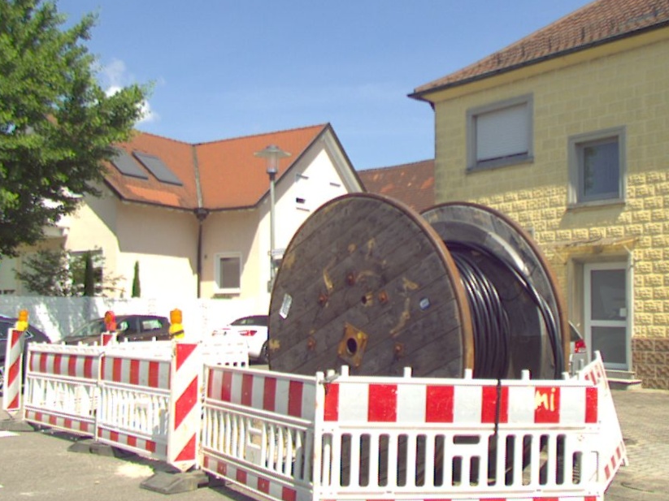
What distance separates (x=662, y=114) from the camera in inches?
602

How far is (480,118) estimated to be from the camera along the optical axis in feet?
62.2

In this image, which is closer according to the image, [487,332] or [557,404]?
[557,404]

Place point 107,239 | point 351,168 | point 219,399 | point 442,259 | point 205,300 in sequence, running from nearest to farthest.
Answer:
point 442,259, point 219,399, point 107,239, point 205,300, point 351,168

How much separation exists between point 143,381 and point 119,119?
1369cm

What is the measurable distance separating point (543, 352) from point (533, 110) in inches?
468

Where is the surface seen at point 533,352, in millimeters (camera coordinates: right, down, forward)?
(1634, 821, 6680)

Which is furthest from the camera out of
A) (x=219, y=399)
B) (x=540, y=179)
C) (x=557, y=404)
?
(x=540, y=179)

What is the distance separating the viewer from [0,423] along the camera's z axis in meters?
11.2

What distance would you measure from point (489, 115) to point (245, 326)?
32.1 feet

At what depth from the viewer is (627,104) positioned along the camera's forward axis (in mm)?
15890

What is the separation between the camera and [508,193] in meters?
18.0

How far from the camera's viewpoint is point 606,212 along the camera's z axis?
16.1 metres

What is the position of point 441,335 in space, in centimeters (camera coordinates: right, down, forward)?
(77, 60, 586)

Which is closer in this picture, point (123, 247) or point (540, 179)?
point (540, 179)

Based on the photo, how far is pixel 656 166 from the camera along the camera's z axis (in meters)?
15.4

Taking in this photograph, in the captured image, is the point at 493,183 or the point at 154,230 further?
the point at 154,230

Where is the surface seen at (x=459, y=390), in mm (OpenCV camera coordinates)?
(854, 932, 5545)

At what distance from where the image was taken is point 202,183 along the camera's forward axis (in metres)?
31.1

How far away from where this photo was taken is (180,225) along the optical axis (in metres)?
28.9

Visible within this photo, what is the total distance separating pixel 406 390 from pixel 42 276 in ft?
67.0

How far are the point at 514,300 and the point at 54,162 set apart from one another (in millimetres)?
14256

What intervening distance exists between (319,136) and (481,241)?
24.4m
